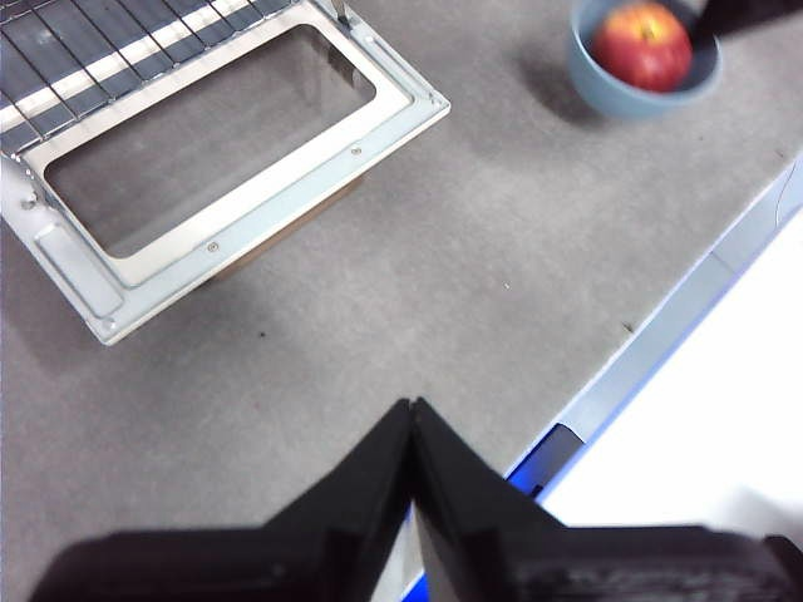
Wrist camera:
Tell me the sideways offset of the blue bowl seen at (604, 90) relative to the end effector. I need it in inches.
6.0 inches right

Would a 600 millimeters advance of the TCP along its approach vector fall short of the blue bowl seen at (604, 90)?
no

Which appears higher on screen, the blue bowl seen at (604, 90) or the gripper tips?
the blue bowl seen at (604, 90)

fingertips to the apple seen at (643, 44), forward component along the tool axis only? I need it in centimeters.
38.9 centimeters

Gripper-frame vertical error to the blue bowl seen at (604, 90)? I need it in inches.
2.7 inches up

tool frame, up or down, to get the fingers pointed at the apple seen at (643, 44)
up

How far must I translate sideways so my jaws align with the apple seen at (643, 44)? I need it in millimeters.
182 millimeters right

